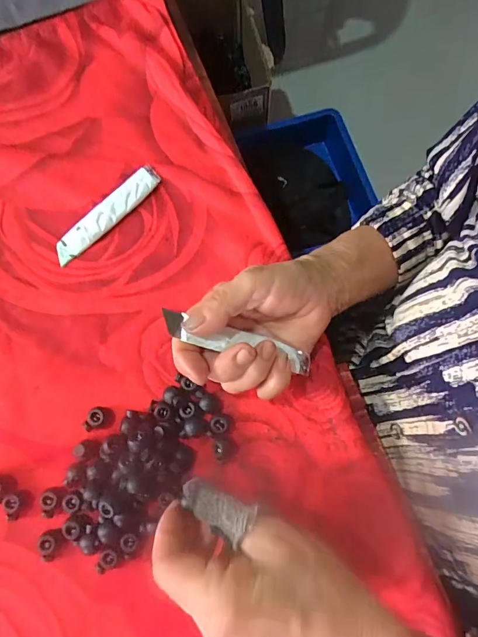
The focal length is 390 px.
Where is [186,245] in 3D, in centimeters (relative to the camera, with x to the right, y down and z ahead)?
(-4.4, -6.2, 33.5)

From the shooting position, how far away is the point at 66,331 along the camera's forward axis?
315 millimetres

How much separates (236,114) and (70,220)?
1.402 ft

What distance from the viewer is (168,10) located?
38.5cm

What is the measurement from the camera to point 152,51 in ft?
1.213

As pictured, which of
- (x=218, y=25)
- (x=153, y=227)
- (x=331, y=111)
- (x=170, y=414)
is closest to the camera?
(x=170, y=414)

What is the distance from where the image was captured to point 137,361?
1.023 feet

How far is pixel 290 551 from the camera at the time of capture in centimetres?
20.7

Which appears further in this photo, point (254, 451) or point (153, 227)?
point (153, 227)

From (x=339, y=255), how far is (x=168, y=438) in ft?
0.618

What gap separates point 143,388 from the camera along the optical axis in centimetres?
30.7

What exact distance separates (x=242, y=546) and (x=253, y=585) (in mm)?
24

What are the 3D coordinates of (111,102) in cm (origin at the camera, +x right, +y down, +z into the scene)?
(-11.8, -20.0, 36.5)

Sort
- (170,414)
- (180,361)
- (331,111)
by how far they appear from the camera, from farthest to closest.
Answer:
(331,111)
(170,414)
(180,361)

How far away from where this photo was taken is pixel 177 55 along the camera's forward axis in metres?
0.373

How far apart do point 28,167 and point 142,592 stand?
35.0 centimetres

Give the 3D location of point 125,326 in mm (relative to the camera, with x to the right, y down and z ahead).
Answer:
(-91, 6, 317)

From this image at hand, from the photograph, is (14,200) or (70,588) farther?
(14,200)

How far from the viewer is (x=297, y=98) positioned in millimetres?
1081

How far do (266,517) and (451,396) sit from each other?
13.2 cm

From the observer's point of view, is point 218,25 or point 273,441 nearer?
point 273,441

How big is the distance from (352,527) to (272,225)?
0.791 ft

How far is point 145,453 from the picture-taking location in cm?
27.3
